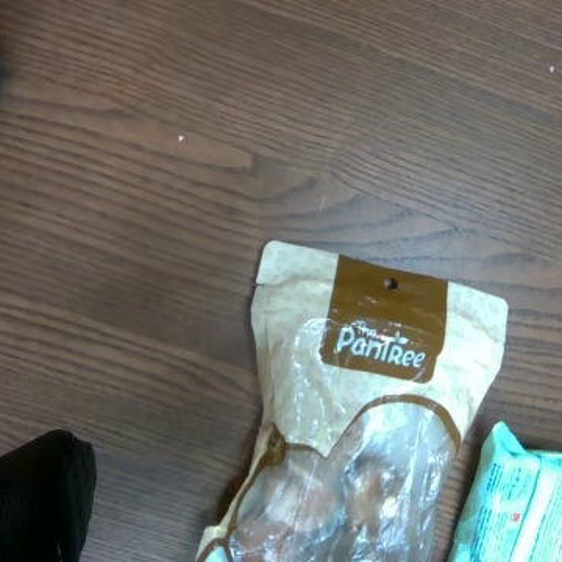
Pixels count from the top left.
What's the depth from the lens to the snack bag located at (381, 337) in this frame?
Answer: 28.4 cm.
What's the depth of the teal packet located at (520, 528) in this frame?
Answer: 28.9 cm.
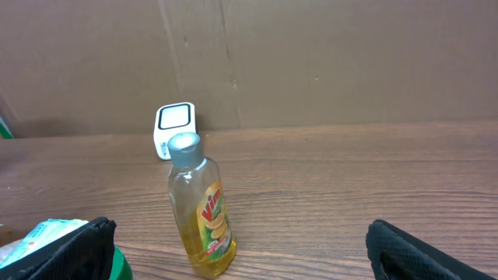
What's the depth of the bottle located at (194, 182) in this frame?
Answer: 24.0 cm.
